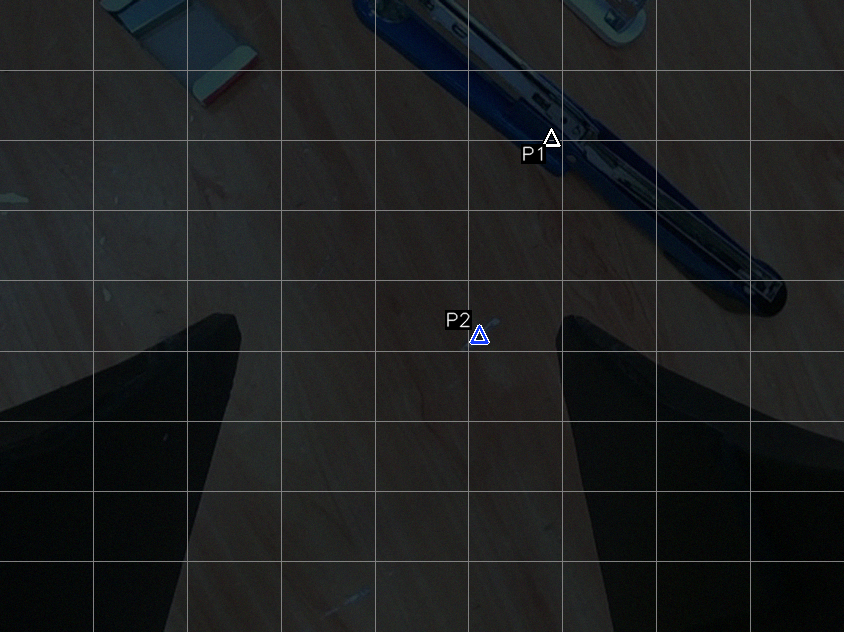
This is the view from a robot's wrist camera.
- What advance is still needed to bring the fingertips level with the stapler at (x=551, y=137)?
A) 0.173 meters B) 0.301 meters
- A)
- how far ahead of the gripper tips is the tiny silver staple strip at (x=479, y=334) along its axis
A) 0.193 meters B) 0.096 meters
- B)
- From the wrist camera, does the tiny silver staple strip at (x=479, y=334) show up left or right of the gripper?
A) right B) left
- A)
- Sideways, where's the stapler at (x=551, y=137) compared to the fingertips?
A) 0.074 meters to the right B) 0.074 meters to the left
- A)
